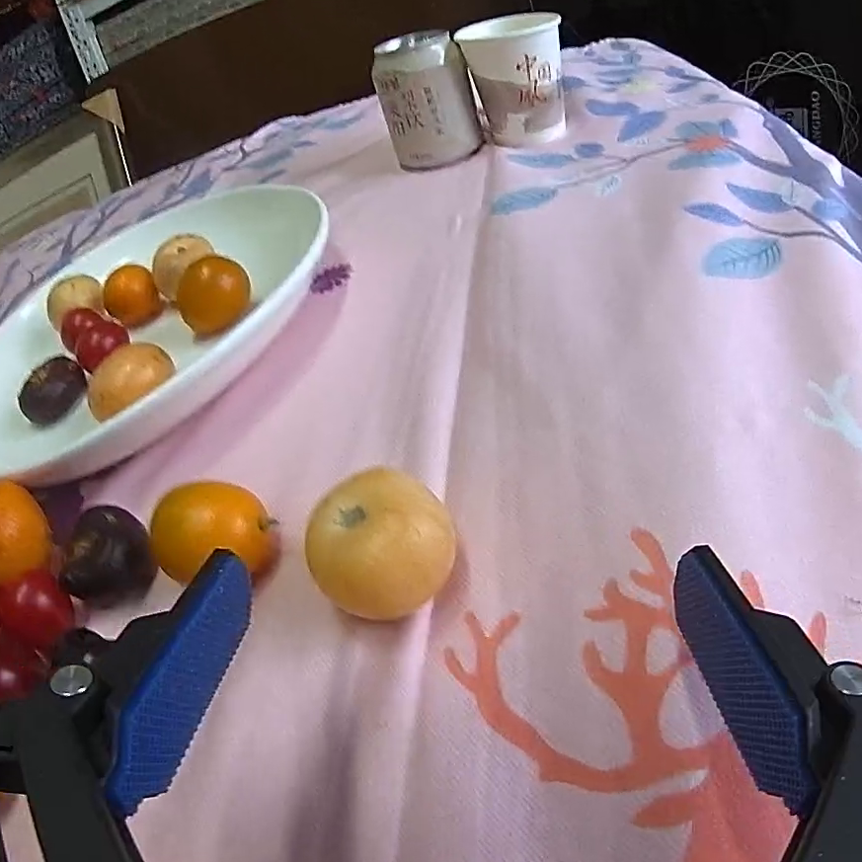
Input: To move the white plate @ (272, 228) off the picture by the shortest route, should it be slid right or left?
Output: left
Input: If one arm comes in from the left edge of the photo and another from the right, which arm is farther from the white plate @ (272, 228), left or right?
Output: right
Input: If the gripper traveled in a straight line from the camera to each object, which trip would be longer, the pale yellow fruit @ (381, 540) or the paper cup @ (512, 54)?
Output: the paper cup
